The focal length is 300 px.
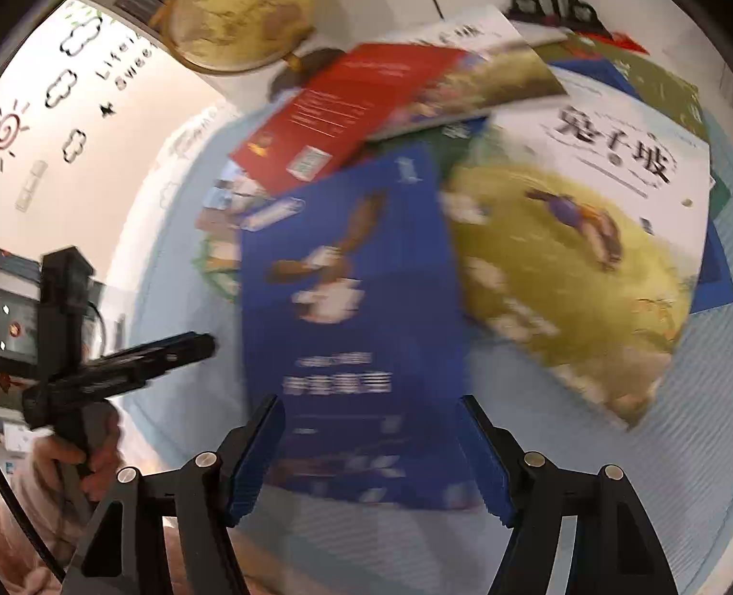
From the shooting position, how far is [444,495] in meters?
0.120

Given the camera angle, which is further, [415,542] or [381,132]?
[381,132]

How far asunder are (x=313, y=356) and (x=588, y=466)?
0.160m

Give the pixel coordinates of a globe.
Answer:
(237, 27)

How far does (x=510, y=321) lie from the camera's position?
124mm

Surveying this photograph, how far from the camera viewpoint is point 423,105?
0.575 feet

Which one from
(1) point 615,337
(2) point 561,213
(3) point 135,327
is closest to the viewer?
(1) point 615,337

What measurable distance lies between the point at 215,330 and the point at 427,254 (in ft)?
0.629

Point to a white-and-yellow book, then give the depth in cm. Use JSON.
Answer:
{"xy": [578, 232], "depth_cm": 11.1}

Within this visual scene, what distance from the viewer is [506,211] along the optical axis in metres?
0.132

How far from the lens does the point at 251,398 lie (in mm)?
180

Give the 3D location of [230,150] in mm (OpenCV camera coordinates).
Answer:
(-186, -209, 346)

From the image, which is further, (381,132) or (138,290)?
(138,290)

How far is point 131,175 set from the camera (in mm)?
978

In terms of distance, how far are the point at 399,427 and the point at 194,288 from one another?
248 millimetres

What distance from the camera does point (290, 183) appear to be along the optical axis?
20.6 centimetres

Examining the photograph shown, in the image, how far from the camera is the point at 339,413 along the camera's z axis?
14.9 centimetres

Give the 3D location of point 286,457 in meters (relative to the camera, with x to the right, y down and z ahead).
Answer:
(-0.050, 0.098, 0.159)

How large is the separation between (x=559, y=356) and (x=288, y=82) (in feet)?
1.458
